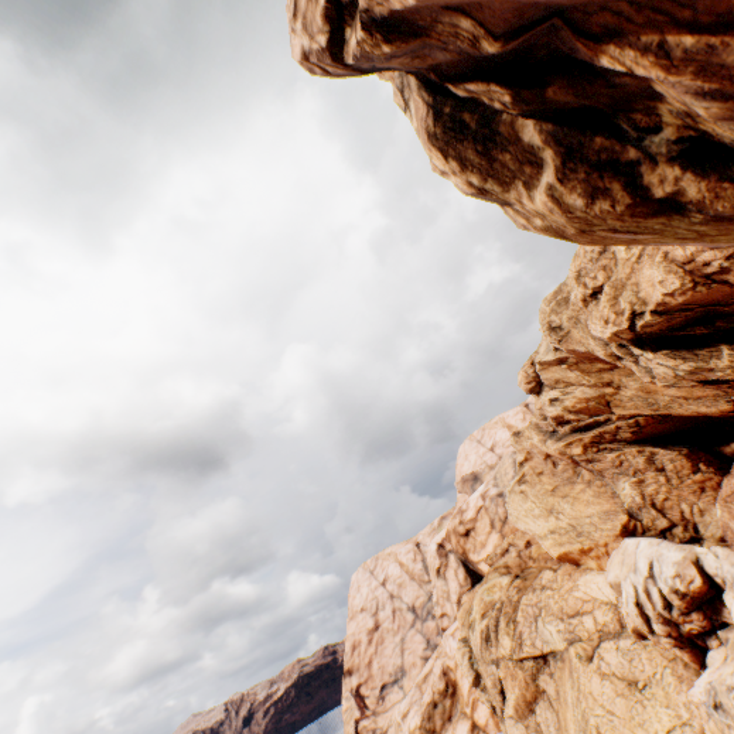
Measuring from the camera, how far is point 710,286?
19261 millimetres

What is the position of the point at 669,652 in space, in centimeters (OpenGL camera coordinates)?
(2605, -2452, -4059)

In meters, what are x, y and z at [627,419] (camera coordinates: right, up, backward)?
(22.30, -4.41, -39.65)

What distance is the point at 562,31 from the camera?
5.20 metres

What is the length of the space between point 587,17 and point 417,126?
522 cm

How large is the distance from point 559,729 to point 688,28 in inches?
2272

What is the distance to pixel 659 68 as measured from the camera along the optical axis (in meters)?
4.63

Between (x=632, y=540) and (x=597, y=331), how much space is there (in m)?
26.7

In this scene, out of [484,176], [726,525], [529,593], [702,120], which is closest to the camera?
[702,120]

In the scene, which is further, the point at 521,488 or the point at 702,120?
the point at 521,488

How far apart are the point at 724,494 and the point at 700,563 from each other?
7.20 m

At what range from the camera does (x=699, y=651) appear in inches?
1465

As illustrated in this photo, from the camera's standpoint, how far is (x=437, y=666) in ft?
229

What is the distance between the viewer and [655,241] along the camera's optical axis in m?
7.96

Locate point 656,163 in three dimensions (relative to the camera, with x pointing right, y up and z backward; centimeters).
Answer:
(430, 304, -676)

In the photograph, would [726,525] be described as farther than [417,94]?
Yes

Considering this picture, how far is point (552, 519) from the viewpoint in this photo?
174ft

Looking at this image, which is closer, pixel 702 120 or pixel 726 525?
pixel 702 120

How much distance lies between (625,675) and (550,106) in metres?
50.4

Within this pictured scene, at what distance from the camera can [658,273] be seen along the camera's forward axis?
20.7 metres

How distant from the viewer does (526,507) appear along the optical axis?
56.5 meters

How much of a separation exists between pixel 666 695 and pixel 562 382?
2620 centimetres

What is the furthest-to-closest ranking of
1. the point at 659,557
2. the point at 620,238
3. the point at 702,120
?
1. the point at 659,557
2. the point at 620,238
3. the point at 702,120
